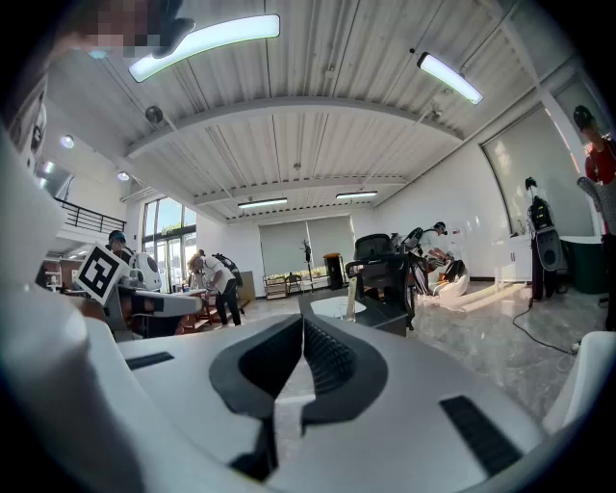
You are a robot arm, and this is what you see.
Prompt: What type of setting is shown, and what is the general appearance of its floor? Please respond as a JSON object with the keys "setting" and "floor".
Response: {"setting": "large indoor workspace", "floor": "shiny grey"}

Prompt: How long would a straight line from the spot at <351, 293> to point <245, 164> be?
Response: 2.73 m

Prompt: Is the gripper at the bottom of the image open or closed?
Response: The gripper appears to be slightly open, with a narrow gap between its jaws.

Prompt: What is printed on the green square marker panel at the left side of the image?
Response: The panel is white, with a black square-patterned marker.

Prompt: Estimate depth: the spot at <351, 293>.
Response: 0.59 m

